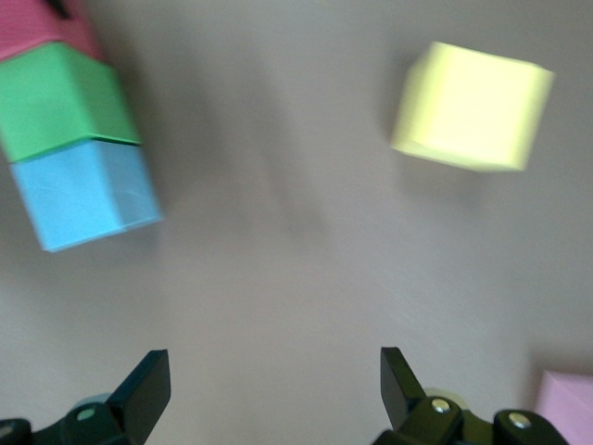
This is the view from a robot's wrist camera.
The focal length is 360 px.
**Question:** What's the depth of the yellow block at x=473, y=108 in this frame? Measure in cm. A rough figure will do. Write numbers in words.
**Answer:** Twenty-one centimetres.

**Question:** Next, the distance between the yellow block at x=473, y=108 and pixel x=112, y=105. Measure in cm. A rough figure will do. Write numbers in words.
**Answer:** Twenty-five centimetres.

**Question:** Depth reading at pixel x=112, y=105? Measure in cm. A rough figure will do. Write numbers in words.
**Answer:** Twenty-six centimetres.

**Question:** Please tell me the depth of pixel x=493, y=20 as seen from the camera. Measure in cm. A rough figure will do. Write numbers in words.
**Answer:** Twenty-six centimetres.

